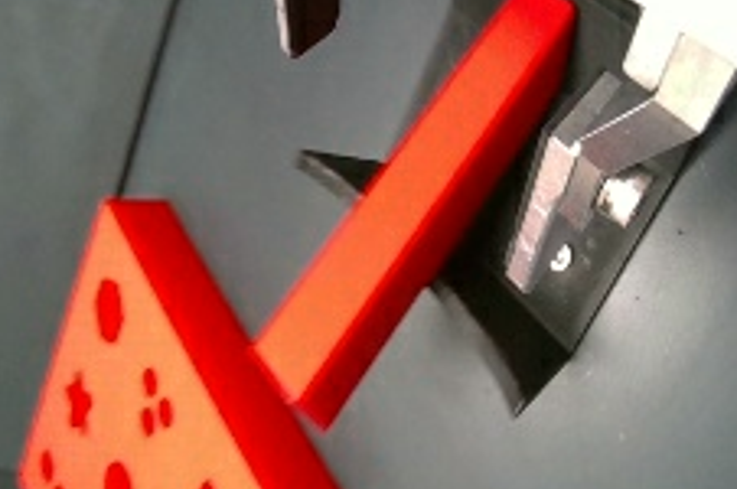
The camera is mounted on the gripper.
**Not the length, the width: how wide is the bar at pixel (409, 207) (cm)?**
The bar at pixel (409, 207) measures 3.9 cm across.

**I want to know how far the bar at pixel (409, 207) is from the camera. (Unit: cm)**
The bar at pixel (409, 207) appears at a camera distance of 17.6 cm.

